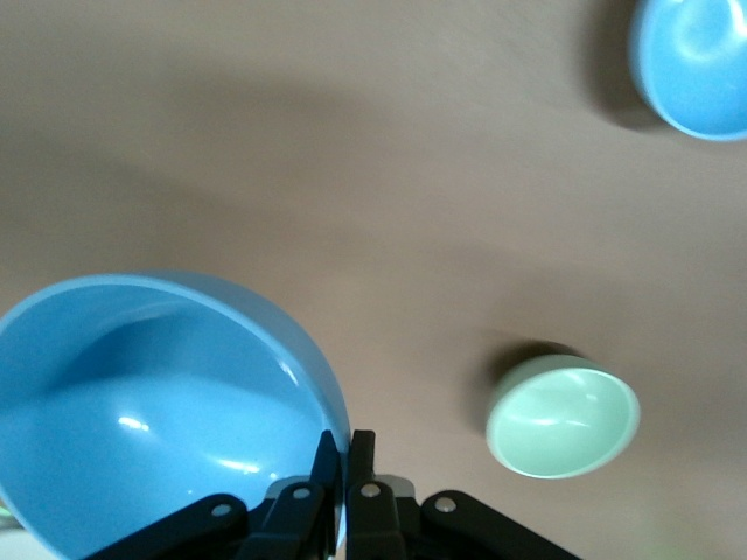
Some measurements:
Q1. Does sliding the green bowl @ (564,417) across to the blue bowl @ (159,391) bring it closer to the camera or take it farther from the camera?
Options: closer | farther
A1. closer

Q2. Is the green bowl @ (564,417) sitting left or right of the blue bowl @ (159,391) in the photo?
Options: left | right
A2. right

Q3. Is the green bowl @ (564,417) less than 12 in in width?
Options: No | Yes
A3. Yes

